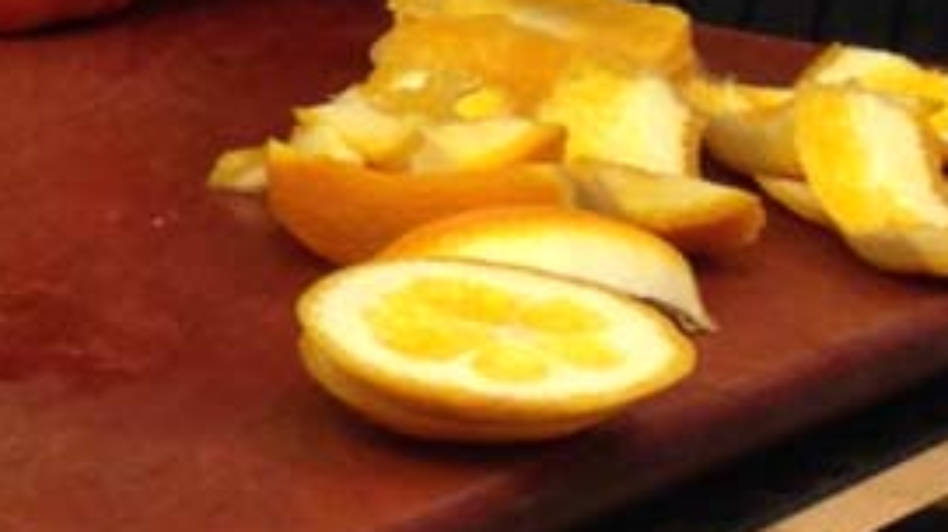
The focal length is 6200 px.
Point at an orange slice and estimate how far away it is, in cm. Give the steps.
Position in the image: (484, 348)
Opposite edges: (302, 334), (690, 365)
Size in the image = √((690 - 302)² + (365 - 334)²) = 389 px
True size ≈ 7.4 cm
Distance = focal length × true size / size in the image = 6200 × 7.4 / 389 = 117.9 cm
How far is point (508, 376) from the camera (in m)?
1.169
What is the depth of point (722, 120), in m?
1.344
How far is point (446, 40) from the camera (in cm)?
137.7
